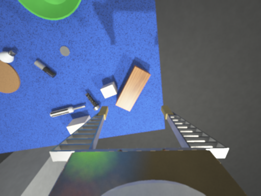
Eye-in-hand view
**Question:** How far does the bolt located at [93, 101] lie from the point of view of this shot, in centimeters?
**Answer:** Looks like 32.2 cm.

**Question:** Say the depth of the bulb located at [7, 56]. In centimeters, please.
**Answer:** Roughly 26.9 cm.

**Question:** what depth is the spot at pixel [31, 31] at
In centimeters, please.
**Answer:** Depth: 26.8 cm.

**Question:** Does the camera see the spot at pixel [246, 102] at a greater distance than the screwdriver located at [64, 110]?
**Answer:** yes

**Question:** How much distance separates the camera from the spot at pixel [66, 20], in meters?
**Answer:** Depth: 0.261 m.

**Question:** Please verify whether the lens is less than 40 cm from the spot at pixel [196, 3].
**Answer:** no

